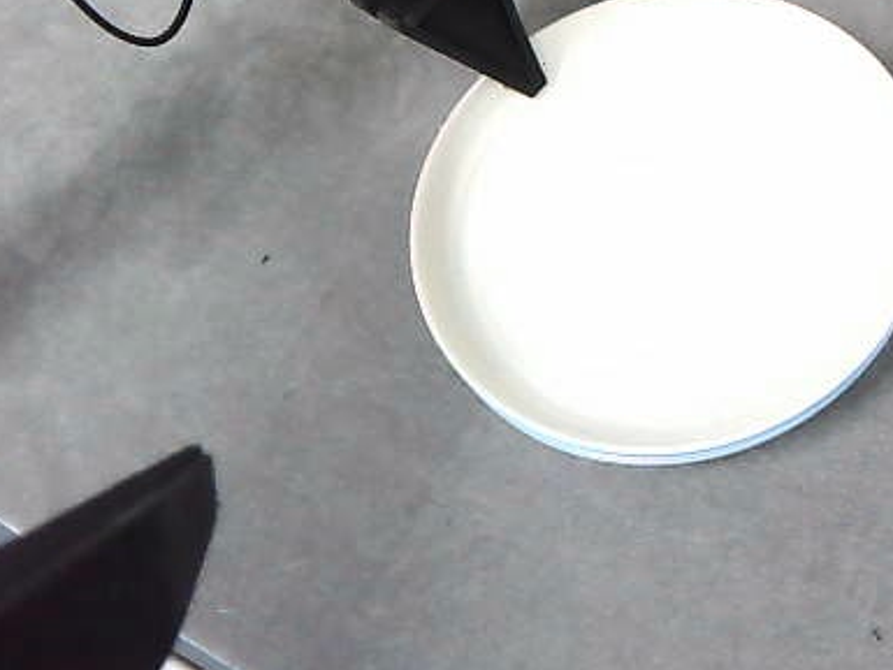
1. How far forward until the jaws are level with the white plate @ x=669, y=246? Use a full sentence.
Along the gripper's pointing direction, the white plate lies ahead of the fingertips by 295 mm.
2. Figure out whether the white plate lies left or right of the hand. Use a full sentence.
With the gripper as reference, the white plate sits to the right.
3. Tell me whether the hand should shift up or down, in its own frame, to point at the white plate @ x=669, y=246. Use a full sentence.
In gripper coordinates, pointing straight at the white plate @ x=669, y=246 requires the gripper to move down.
